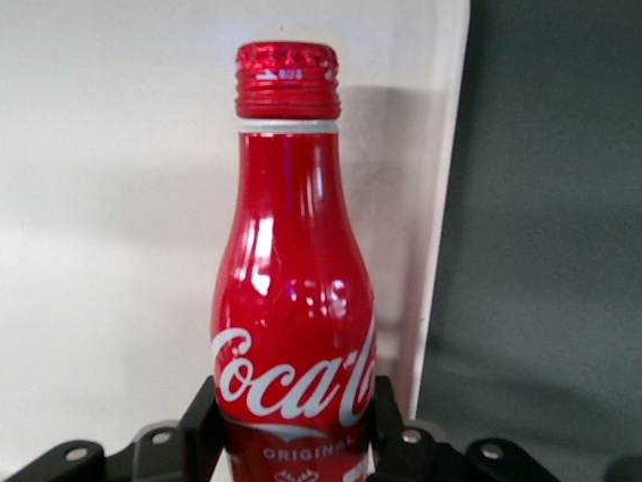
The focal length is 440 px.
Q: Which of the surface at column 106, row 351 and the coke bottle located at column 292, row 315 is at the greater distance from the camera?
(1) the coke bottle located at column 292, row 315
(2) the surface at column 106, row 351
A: (2)
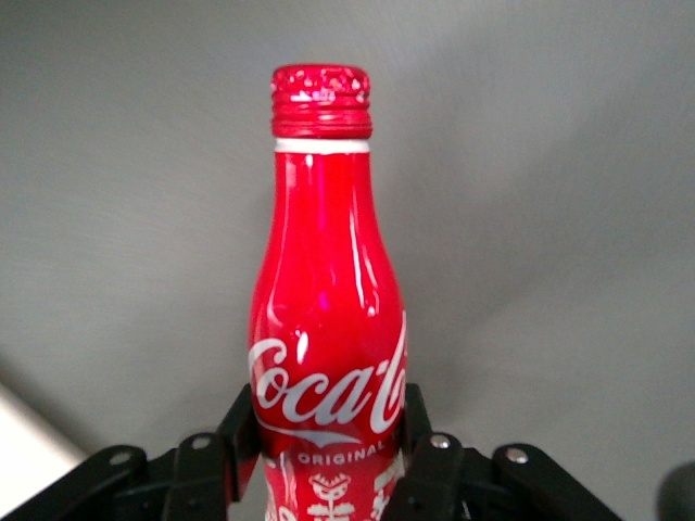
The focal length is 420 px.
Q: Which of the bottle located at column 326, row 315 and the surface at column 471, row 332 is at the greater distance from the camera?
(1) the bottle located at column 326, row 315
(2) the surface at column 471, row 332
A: (2)
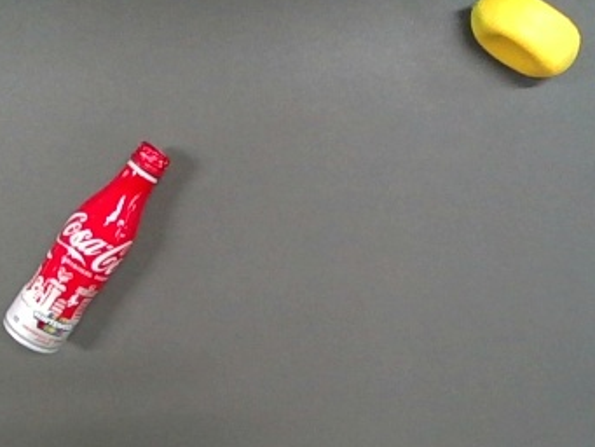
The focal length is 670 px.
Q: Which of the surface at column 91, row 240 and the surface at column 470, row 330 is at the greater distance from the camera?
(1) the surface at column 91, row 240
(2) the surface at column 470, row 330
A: (2)
